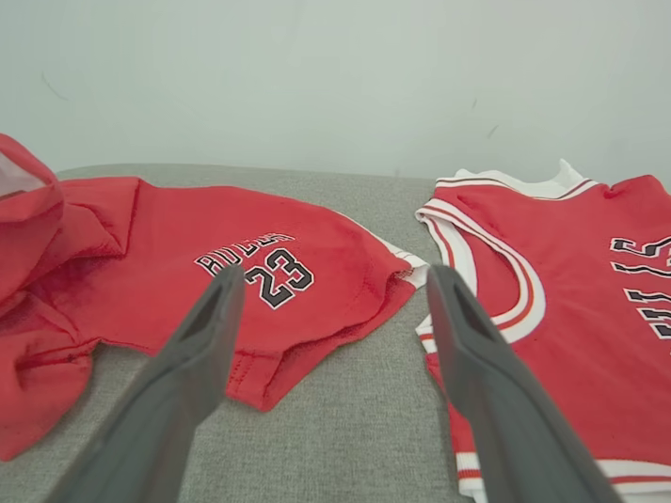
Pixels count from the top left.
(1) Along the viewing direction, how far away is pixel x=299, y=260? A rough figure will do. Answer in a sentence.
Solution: The distance from the camera to pixel x=299, y=260 is 28 cm.
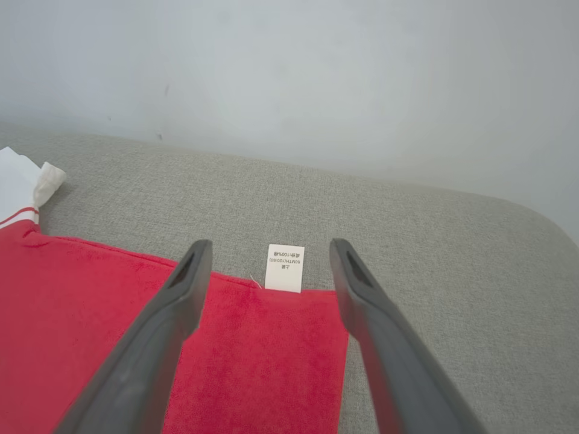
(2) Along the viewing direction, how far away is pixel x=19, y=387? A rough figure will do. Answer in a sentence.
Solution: The distance from the camera to pixel x=19, y=387 is 15 cm.
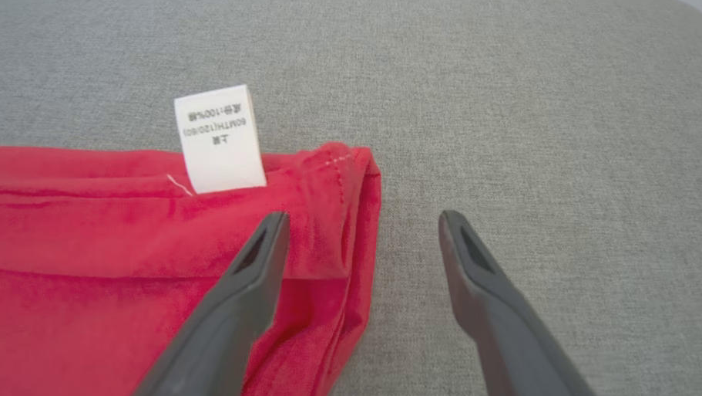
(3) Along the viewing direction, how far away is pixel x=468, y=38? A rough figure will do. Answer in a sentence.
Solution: The distance from the camera to pixel x=468, y=38 is 24 cm.
